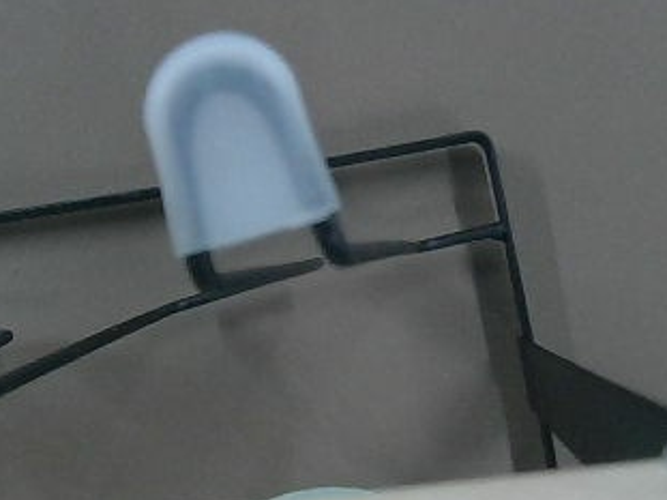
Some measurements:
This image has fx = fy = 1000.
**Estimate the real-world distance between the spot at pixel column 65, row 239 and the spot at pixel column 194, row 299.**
roughly 42 millimeters

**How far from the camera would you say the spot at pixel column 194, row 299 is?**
roughly 276 millimeters

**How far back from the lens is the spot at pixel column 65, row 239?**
roughly 282 millimeters

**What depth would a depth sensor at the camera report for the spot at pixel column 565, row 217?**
roughly 274 millimeters

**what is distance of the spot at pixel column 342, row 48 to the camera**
roughly 280 millimeters

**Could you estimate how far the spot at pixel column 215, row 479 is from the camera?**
roughly 275 millimeters

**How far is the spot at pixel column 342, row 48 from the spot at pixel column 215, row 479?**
roughly 125 millimeters

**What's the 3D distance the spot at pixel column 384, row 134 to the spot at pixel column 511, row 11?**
roughly 47 millimeters

